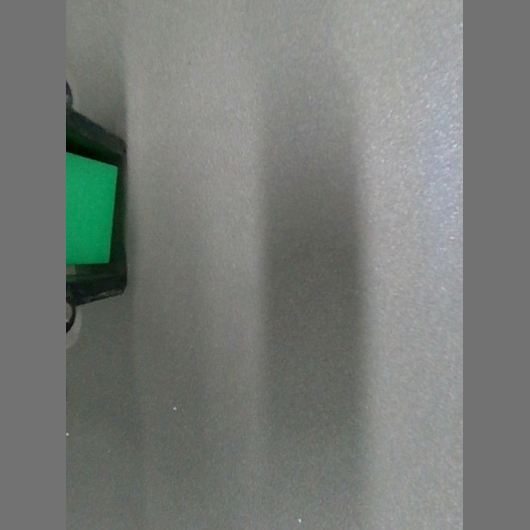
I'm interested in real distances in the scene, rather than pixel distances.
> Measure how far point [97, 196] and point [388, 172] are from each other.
roughly 9.1 centimetres
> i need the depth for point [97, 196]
Around 14.0 centimetres.
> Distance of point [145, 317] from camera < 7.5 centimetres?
No.
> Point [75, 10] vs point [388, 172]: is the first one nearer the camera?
No.
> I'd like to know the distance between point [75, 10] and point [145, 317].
About 11.0 centimetres, straight-line.
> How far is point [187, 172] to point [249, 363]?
Approximately 6.3 centimetres.
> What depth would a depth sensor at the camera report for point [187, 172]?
13.8 centimetres.
